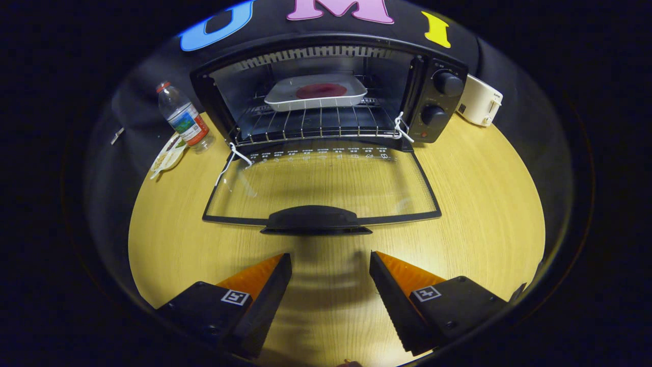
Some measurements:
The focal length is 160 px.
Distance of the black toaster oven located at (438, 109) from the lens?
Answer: Approximately 15.6 cm
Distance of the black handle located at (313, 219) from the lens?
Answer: Approximately 16.5 cm
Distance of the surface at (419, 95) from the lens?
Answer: Approximately 14.9 cm
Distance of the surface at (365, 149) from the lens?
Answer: Approximately 23.6 cm
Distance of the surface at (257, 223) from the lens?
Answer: Approximately 16.7 cm
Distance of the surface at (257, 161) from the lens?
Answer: Approximately 22.5 cm
